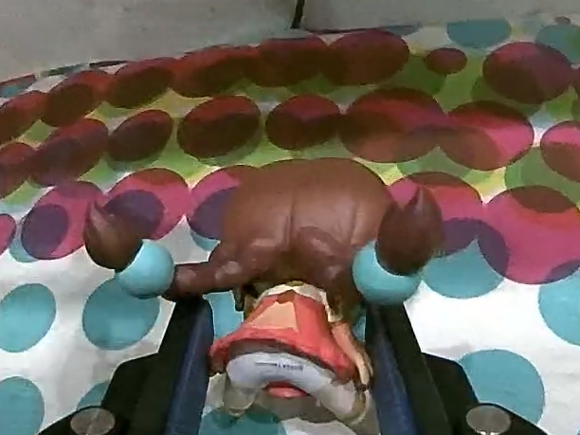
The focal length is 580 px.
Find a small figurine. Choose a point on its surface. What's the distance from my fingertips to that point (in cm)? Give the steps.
Where the fingertips would meet: at (292, 323), depth ≈ 12.9 cm
Small figurine: at (314, 244), depth ≈ 10.6 cm
Ahead = object depth − fingertip depth = 10.6 − 12.9 = -2.3 cm
Right of the fingertips ≈ 0.4 cm
Down from the fingertips ≈ -2.2 cm
Total distance = √(ahead² + right² + down²) = √((-2.3)² + 0.4² + (-2.2)²) = 3.2 cm
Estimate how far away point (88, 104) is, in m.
0.225
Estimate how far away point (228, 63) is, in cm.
22.3
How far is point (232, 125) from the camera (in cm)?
19.9
